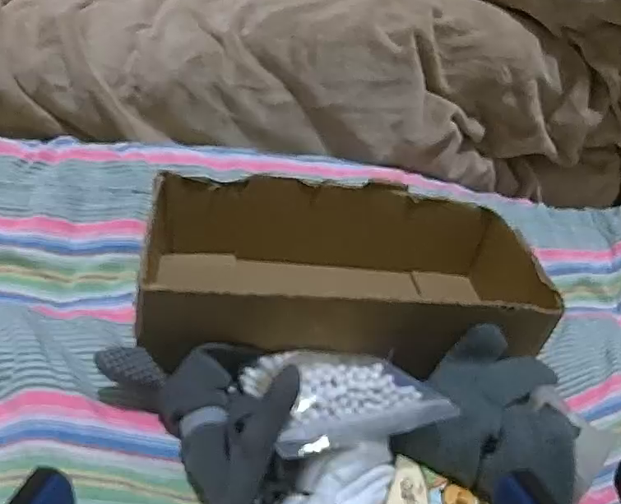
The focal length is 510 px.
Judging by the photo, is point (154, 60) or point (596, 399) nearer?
point (596, 399)

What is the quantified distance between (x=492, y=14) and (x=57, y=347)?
1.768ft

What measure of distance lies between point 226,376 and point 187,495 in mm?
63

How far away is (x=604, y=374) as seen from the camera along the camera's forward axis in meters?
0.353

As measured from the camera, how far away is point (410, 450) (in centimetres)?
23.7

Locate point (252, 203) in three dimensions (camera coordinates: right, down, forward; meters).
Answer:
(-0.040, -0.034, 0.349)

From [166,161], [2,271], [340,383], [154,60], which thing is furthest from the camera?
[154,60]

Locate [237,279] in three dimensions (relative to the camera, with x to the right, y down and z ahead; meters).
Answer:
(-0.051, 0.018, 0.349)

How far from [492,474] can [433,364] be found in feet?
0.287

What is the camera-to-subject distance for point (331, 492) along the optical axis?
19.9 cm

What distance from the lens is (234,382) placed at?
26.0 centimetres

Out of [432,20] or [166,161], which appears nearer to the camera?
[166,161]

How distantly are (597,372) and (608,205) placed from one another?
0.424 m

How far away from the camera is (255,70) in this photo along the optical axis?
1.542 ft

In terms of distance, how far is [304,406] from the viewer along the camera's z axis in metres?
0.201

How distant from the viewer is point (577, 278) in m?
0.482

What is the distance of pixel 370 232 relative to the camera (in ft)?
1.224

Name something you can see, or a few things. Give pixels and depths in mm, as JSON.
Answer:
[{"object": "rumpled tan duvet", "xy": [242, 33], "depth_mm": 475}]
